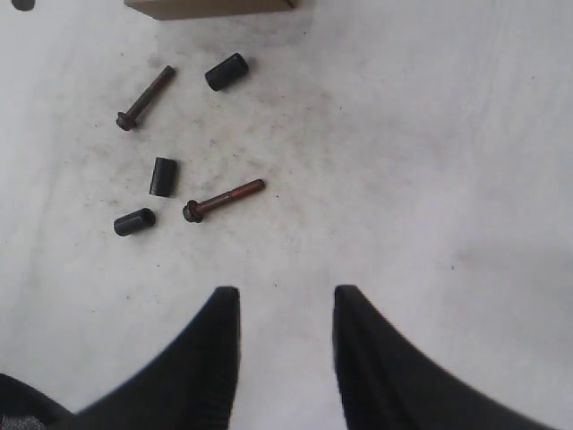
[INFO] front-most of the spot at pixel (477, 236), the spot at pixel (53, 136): the spot at pixel (477, 236)
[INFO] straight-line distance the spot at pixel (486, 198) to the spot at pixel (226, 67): 22.4 centimeters
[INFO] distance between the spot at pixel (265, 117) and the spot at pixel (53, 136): 26.0 centimeters
